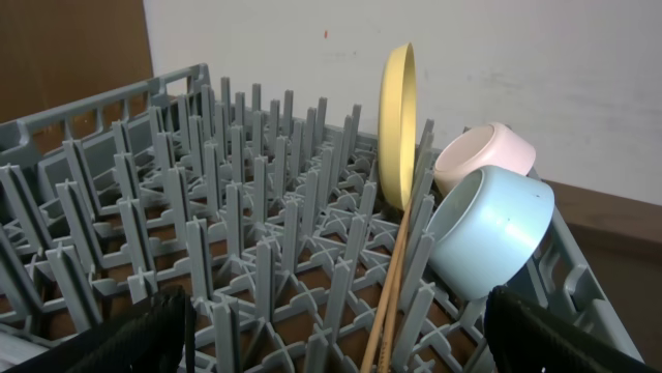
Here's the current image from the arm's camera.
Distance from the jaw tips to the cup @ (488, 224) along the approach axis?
132 mm
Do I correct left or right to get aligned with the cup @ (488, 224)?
Right
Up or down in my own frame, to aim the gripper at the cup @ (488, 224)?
Down
